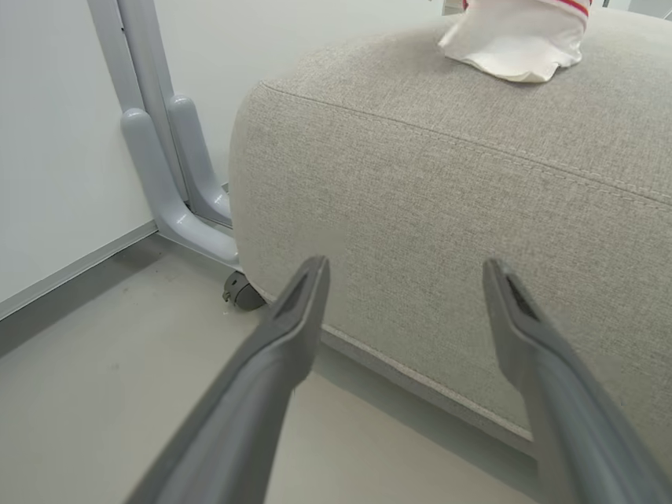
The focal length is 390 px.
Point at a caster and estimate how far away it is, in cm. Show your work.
Location: (235, 297)
Opposite edges: (227, 279), (252, 310)
Apparent size = √((252 − 227)² + (310 − 279)²) = 40 px
Actual size ≈ 5.5 cm
Depth = focal length × actual size ÷ apparent size = 390 × 5.5 ÷ 40 = 53.6 cm
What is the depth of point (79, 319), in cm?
50.4
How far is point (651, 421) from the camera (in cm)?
24.8
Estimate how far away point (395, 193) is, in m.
0.27
